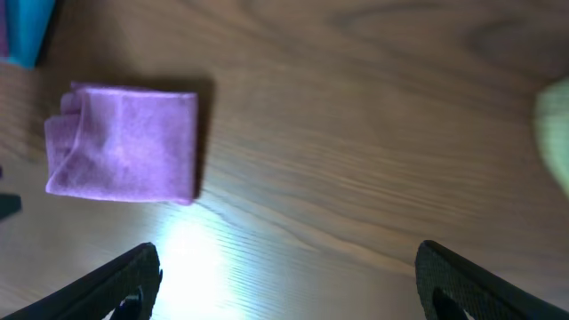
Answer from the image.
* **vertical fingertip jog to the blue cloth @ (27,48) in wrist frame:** 5 centimetres up
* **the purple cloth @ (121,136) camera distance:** 29 centimetres
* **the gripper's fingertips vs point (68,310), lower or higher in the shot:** Higher
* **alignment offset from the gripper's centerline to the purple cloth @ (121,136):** 17 centimetres to the left / 3 centimetres down
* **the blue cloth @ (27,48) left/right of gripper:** Left
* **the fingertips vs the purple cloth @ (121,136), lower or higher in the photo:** Lower
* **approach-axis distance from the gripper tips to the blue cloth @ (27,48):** 27 centimetres
